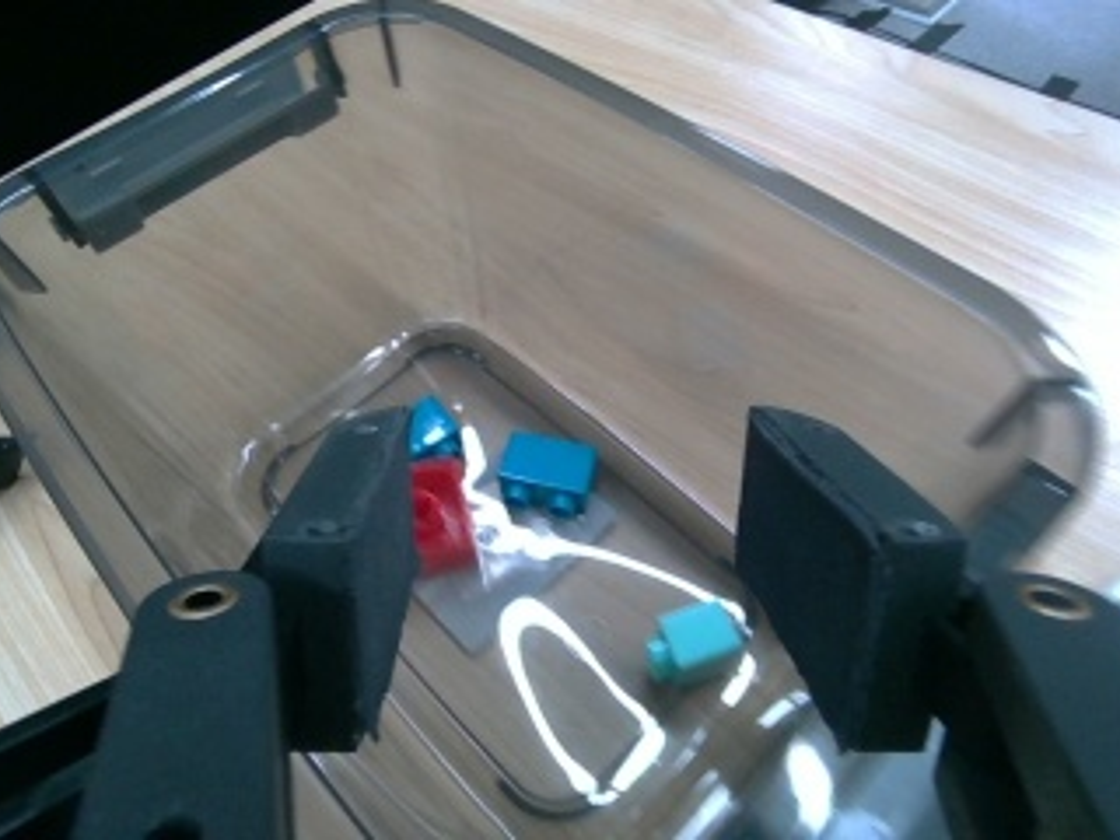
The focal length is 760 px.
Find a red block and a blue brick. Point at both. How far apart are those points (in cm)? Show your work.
Red block: at (442, 516), depth ≈ 25.1 cm
Blue brick: at (547, 474), depth ≈ 26.2 cm
Gap in the image plane ≈ 3.7 cm
Depth gap = 26.2 − 25.1 = 1.1 cm
Straight-line distance = √(gap in the image plane² + depth gap²) = √(3.7² + 1.1²) = 3.9 cm
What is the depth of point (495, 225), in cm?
27.6
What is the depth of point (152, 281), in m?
0.240
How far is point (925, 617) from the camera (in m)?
0.073
